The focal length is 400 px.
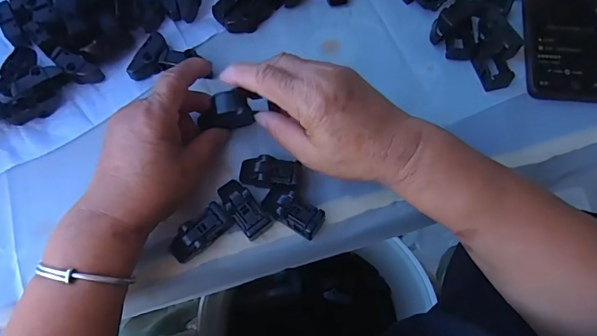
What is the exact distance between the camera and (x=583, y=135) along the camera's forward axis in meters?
0.36

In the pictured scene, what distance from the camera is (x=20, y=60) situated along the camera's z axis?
35.3 centimetres

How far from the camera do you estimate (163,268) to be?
310mm

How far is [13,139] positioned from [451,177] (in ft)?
1.17

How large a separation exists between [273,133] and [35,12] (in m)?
0.24

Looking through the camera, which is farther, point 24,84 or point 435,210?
point 24,84

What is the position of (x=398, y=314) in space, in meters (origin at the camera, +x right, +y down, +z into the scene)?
(0.159, 0.231, 0.638)

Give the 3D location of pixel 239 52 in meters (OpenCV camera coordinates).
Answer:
(-0.055, -0.107, 0.375)

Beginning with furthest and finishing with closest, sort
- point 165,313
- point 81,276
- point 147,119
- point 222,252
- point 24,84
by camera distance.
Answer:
1. point 165,313
2. point 24,84
3. point 222,252
4. point 147,119
5. point 81,276

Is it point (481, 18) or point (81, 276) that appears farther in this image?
point (481, 18)

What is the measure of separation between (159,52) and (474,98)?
285 mm

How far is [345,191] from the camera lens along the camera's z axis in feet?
1.08

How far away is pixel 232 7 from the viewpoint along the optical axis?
1.223ft

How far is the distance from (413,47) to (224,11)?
0.596 feet

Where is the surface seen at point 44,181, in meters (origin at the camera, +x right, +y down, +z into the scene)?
(-0.210, 0.011, 0.334)

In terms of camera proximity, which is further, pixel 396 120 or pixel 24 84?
pixel 24 84

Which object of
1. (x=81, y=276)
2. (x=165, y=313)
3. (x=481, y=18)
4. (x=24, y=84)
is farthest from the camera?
(x=165, y=313)

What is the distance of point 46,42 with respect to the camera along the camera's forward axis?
36.1cm

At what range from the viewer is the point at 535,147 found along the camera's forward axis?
0.35 meters

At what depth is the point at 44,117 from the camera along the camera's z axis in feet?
1.15

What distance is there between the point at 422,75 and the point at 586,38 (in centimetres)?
15.4

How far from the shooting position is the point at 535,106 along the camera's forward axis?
1.178ft

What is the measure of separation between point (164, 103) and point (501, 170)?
0.24m
